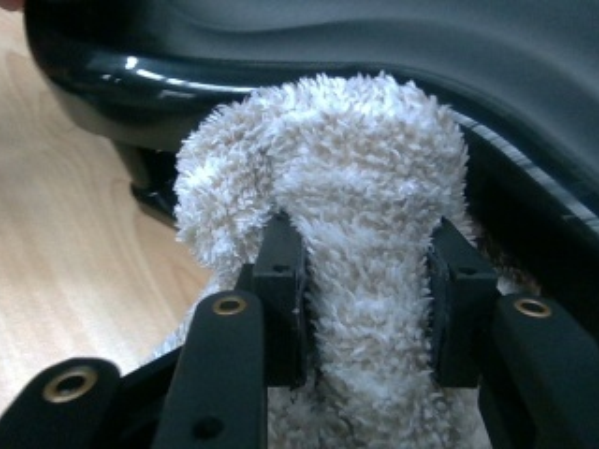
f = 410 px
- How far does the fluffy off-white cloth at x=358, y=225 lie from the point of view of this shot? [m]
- 0.088 meters.
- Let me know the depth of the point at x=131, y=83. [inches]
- 4.3 inches.
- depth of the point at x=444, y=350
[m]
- 0.078 meters.
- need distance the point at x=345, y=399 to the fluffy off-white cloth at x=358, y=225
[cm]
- 3.6 centimeters.
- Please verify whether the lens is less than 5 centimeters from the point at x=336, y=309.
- No.
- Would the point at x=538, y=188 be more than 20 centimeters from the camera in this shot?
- No.
